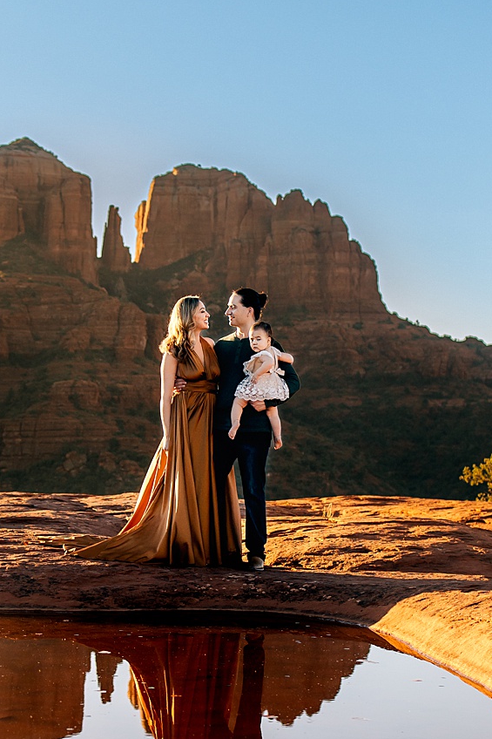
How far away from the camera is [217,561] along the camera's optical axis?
348 inches

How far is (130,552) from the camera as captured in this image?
8.77m

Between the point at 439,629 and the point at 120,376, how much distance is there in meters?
56.2

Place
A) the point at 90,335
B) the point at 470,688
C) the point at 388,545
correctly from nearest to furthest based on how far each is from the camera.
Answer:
the point at 470,688 < the point at 388,545 < the point at 90,335

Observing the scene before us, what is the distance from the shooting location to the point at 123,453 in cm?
5350

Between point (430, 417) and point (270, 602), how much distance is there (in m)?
57.6

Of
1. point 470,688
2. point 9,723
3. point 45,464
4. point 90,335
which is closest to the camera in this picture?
point 9,723

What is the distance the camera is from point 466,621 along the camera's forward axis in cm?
642

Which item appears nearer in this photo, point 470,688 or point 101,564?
point 470,688

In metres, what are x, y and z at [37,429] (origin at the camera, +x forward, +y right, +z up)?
(56.69, -11.64, -3.38)

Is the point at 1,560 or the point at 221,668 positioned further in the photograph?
the point at 1,560

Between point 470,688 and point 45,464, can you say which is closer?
point 470,688

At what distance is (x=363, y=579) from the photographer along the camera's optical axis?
833 centimetres

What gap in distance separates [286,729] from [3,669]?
1.95 metres

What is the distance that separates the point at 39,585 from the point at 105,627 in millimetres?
1048

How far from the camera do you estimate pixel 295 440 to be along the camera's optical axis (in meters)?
57.1

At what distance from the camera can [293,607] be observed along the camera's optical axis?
7.75 metres

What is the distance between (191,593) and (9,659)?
7.10ft

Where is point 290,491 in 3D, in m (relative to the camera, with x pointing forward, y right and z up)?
(49.32, 2.16, -5.94)

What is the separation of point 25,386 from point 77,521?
49.9 metres

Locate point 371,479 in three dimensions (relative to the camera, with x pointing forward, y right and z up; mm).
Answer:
(55296, 6807, -6034)

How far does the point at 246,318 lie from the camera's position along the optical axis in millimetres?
9182

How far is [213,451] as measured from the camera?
9022mm
